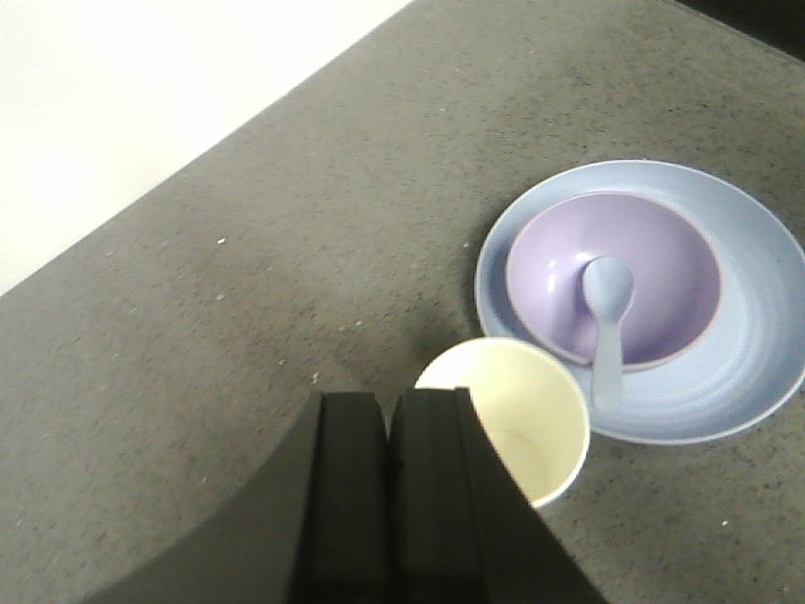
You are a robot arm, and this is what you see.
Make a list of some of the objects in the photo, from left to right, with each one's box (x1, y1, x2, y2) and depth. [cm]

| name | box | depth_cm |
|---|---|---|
| light blue plate | [475, 160, 805, 444] | 40.9 |
| purple bowl | [506, 193, 722, 370] | 42.0 |
| light blue spoon | [582, 257, 634, 411] | 44.8 |

